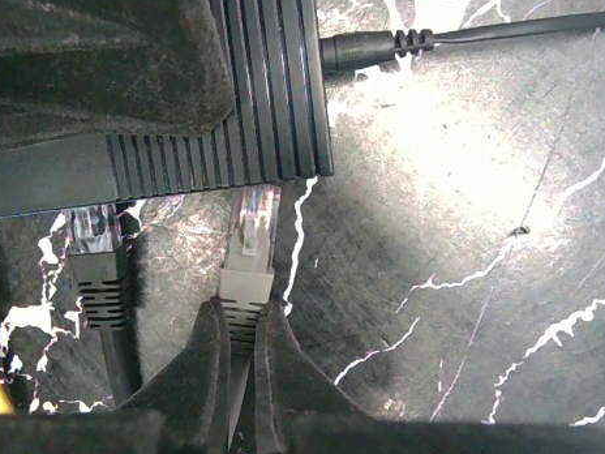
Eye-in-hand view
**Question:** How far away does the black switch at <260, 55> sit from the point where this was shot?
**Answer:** about 0.122 m

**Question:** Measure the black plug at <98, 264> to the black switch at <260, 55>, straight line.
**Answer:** about 0.068 m

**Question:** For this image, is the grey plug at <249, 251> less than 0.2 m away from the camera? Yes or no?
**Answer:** yes

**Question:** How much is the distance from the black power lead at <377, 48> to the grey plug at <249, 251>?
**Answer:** about 0.056 m

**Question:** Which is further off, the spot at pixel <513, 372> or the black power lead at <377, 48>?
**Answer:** the spot at pixel <513, 372>

